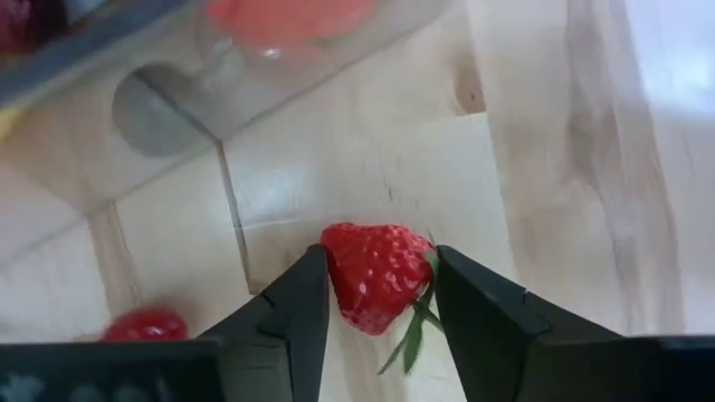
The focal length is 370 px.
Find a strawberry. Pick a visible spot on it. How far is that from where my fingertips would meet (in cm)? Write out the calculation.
Where the fingertips would meet: at (391, 262), depth ≈ 10.9 cm
Strawberry: at (374, 274), depth ≈ 9.4 cm
Forward = object depth − fingertip depth = 9.4 − 10.9 = -1.5 cm
Right of the fingertips ≈ -0.6 cm
Down from the fingertips ≈ 0.0 cm
Distance = √(forward² + right² + down²) = √((-1.5)² + (-0.6)² + 0.0²) = 1.6 cm
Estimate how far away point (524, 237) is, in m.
0.12
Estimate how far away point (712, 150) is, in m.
0.13
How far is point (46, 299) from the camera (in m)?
0.11
